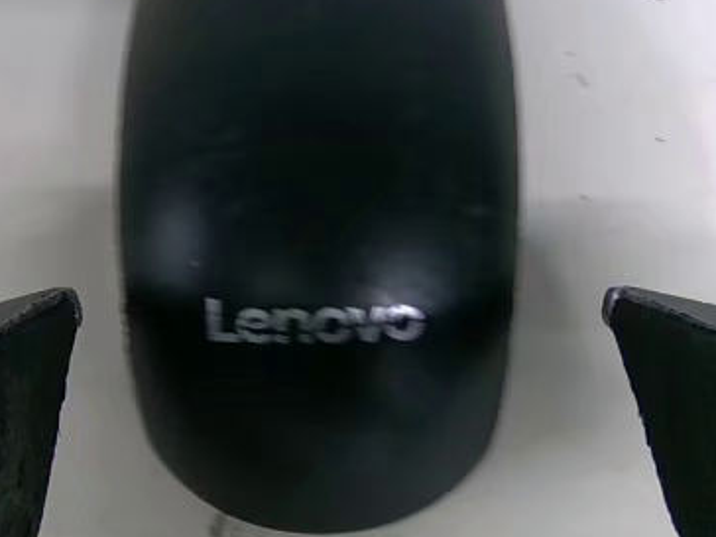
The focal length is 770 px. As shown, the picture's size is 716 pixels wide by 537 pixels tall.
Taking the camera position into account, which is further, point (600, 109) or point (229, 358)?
point (600, 109)

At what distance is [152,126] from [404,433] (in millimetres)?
52

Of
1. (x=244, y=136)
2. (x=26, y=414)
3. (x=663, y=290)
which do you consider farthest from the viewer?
(x=663, y=290)

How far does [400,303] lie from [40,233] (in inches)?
2.33

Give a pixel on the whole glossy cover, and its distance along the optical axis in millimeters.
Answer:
(319, 183), 97 millimeters

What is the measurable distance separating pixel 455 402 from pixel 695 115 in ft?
0.216

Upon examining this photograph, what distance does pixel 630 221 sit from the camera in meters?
0.122

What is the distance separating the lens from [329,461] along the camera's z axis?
0.094 meters

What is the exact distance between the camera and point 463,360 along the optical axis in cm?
9.6

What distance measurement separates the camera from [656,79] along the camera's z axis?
0.426ft

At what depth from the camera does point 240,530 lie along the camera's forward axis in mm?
109

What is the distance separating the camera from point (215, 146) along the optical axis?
9.9 cm

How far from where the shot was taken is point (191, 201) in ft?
0.317

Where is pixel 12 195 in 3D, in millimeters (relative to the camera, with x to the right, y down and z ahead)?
(-55, -12, 117)

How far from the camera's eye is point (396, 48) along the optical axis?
0.106 meters

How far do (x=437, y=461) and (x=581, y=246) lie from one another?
1.65 inches

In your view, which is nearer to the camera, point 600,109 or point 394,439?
point 394,439

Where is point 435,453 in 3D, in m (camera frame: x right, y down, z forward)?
(0.009, 0.023, 0.098)
